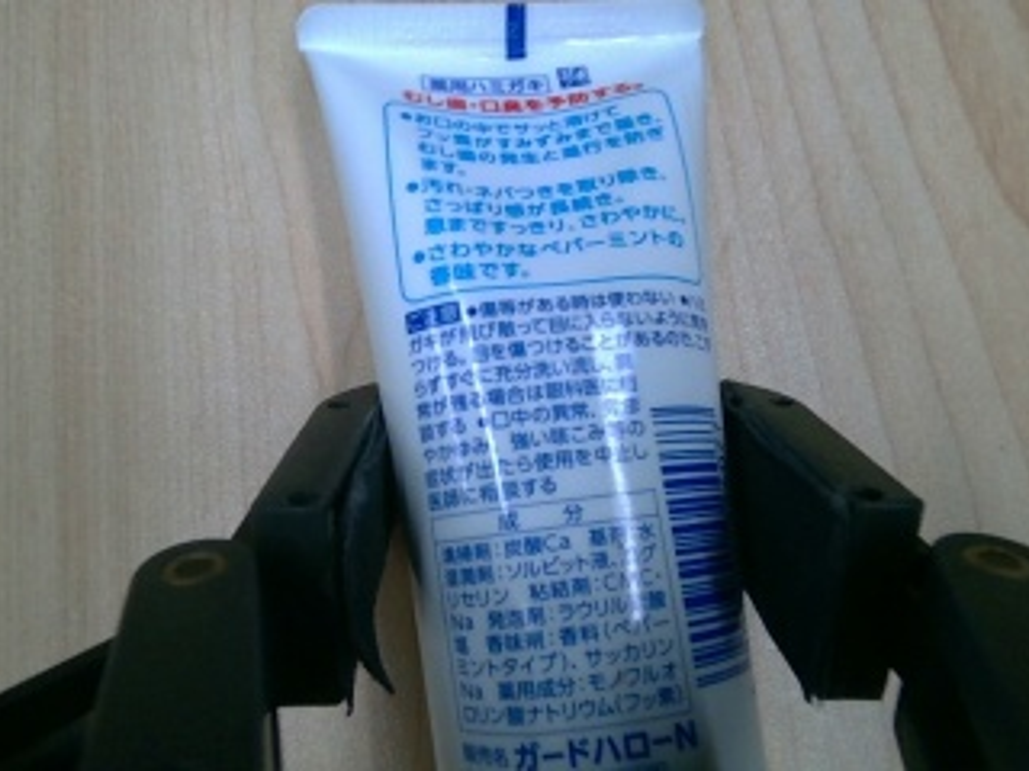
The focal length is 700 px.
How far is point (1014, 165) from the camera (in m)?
0.119
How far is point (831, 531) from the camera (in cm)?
6.7
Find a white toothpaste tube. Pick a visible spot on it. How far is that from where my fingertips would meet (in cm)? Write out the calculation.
Where the fingertips would meet: pixel (552, 425), depth: about 11.2 cm
White toothpaste tube: pixel (516, 110), depth: about 8.3 cm
Ahead = object depth - fingertip depth = 8.3 - 11.2 = -2.9 cm
Right of the fingertips: about -0.7 cm
Down from the fingertips: about -3.9 cm
Total distance = sqrt(ahead^2 + right^2 + down^2) = sqrt((-2.9)^2 + (-0.7)^2 + (-3.9)^2) = 4.9 cm
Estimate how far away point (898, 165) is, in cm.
11.8
